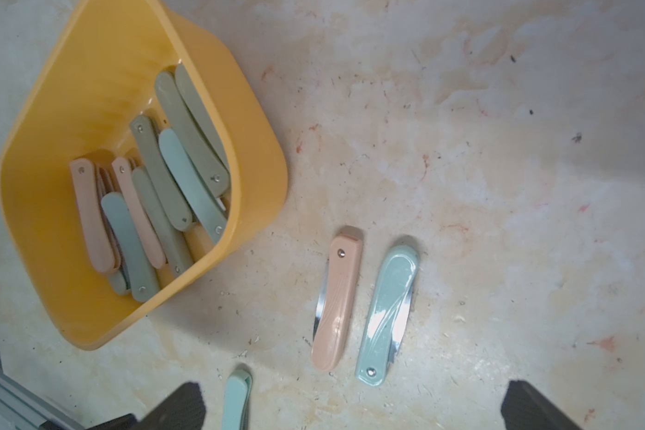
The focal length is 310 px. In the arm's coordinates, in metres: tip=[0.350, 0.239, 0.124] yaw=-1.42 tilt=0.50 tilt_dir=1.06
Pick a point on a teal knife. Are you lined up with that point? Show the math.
Teal knife: at (391, 299)
Spot straight below the gripper: (428, 268)
Offset right in the picture: about -0.021 m
Offset up in the picture: about -0.020 m
Picture right, in the arm's axes = (cos(yaw), sin(yaw)) = (cos(-1.42), sin(-1.42)) = (0.150, -0.989)
Picture up, in the arm's axes = (-sin(yaw), cos(yaw)) = (0.989, 0.150)
Move = offset right * picture right + offset up * picture up = -0.021 * (0.150, -0.989) + (-0.020) * (0.989, 0.150) = (-0.023, 0.018) m
Goal = tip + move = (0.350, 0.239) + (-0.023, 0.018) = (0.327, 0.257) m
Distance to move = sqrt((-0.023)^2 + 0.018^2) = 0.029 m
Lined up (within 0.02 m)? 0.029 >= 0.02, so no
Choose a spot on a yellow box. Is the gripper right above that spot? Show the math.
Yellow box: at (123, 39)
Spot straight below the gripper: (428, 268)
Offset right in the picture: about -0.193 m
Offset up in the picture: about 0.135 m
Picture right, in the arm's axes = (cos(yaw), sin(yaw)) = (cos(-1.42), sin(-1.42)) = (0.150, -0.989)
Picture up, in the arm's axes = (-sin(yaw), cos(yaw)) = (0.989, 0.150)
Move = offset right * picture right + offset up * picture up = -0.193 * (0.150, -0.989) + 0.135 * (0.989, 0.150) = (0.105, 0.211) m
Goal = tip + move = (0.350, 0.239) + (0.105, 0.211) = (0.455, 0.450) m
Distance to move = sqrt(0.105^2 + 0.211^2) = 0.236 m
Lined up (within 0.02 m)? 0.236 >= 0.02, so no
